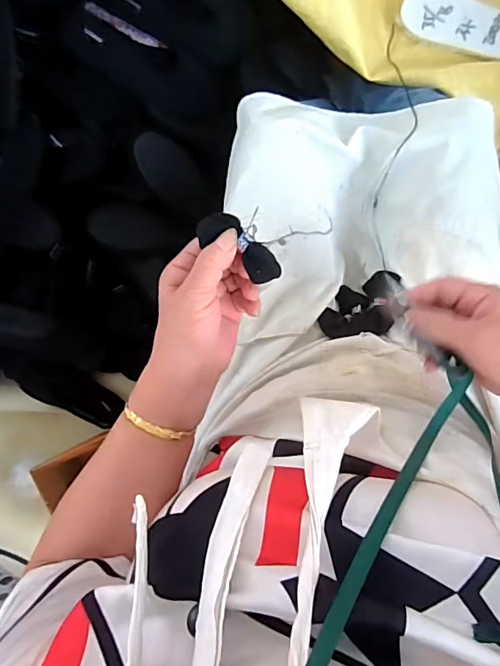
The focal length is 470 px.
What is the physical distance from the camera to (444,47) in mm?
648

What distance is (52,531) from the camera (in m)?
0.377

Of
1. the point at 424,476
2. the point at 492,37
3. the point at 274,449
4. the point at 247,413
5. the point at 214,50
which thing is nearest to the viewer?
the point at 424,476

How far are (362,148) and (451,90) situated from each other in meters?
0.152

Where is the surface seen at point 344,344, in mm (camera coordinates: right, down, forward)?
(102, 13, 496)

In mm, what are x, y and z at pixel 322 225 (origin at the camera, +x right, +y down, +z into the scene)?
(88, -129, 567)

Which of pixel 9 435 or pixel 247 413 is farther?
pixel 9 435

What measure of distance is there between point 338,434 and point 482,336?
14.3 centimetres

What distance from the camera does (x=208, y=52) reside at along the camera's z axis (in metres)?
0.717

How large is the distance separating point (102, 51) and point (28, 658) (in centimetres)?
70.8

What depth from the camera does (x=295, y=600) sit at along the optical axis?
21.0 centimetres

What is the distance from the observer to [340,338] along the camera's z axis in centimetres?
50.0

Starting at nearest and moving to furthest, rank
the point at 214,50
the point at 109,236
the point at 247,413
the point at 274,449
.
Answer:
the point at 274,449 → the point at 247,413 → the point at 214,50 → the point at 109,236

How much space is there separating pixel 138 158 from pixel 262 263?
0.492m

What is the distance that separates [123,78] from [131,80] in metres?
0.011

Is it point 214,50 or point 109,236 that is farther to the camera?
point 109,236

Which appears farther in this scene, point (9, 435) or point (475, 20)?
point (9, 435)

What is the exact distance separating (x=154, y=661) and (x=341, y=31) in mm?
687

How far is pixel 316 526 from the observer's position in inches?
9.39

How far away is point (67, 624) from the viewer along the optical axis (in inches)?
8.92

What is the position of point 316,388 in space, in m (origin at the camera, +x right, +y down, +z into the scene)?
(0.063, 0.052, 0.437)

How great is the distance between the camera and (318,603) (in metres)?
0.212

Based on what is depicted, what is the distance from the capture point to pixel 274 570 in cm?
22.3
